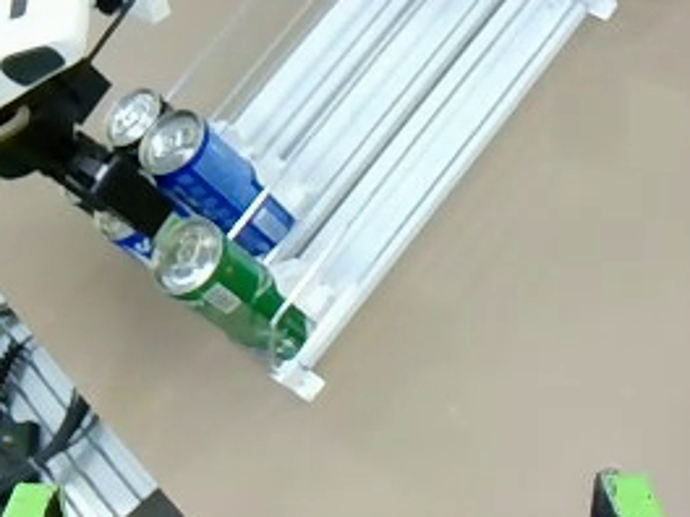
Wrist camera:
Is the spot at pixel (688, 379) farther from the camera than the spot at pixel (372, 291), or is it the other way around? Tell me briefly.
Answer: The spot at pixel (372, 291) is farther.
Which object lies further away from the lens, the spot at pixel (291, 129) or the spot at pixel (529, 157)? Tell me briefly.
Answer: The spot at pixel (291, 129) sits farther back.
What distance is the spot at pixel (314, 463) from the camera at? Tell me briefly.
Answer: I'd say 64.5 centimeters.
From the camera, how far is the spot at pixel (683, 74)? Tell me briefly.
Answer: It's roughly 64.1 centimeters from the lens.
